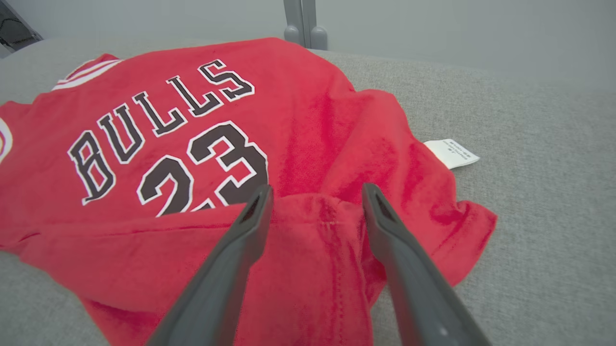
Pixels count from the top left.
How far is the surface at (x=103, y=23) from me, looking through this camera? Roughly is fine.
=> 28 inches.
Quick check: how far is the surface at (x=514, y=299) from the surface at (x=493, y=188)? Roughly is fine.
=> 3 inches.
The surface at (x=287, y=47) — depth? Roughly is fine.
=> 8 inches.
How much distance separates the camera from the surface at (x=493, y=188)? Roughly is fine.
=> 6 inches.
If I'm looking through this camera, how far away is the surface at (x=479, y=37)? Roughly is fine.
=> 19 inches.
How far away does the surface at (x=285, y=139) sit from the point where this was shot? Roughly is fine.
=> 7 inches.
